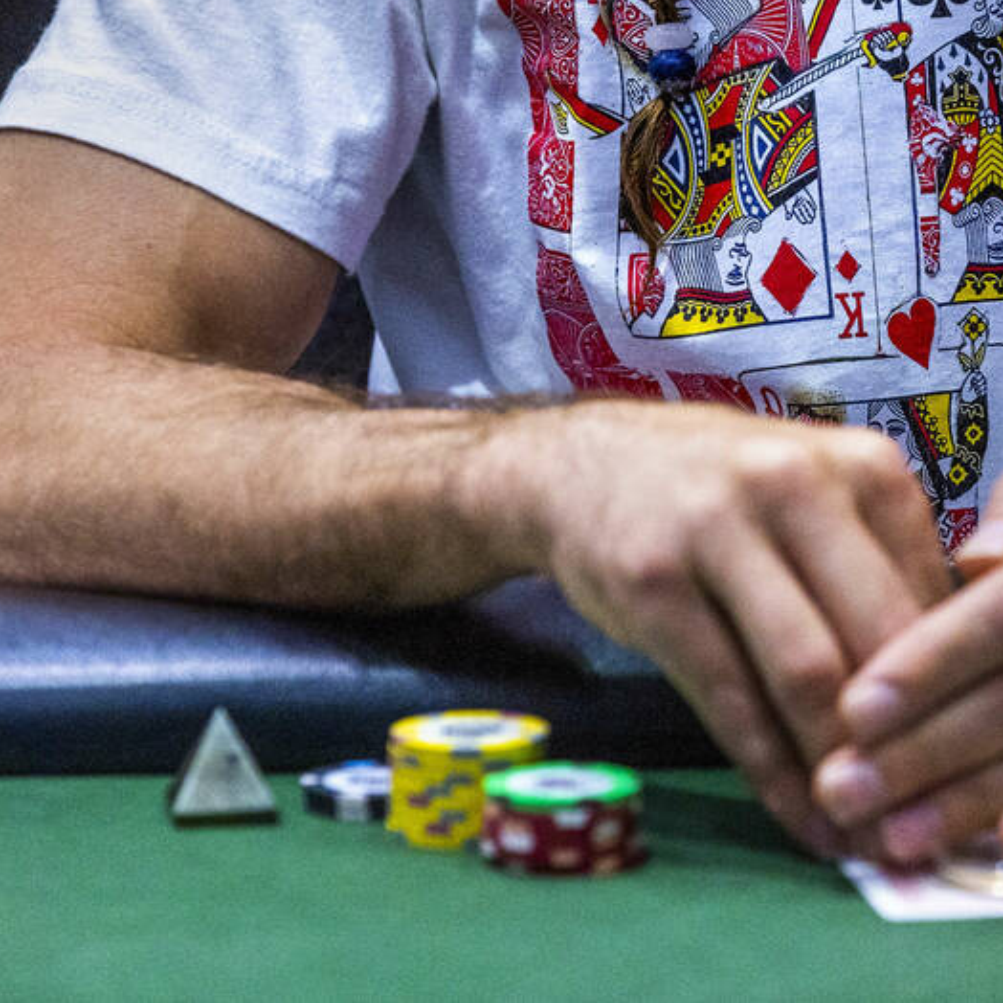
[INFO] longest extent of the green poker chip @ (563, 785): 0.037 meters
[INFO] line length the green poker chip @ (563, 785) to the red poker chip @ (563, 839): 0.020 meters
[INFO] longest side of the red poker chip @ (563, 839): 0.039 meters
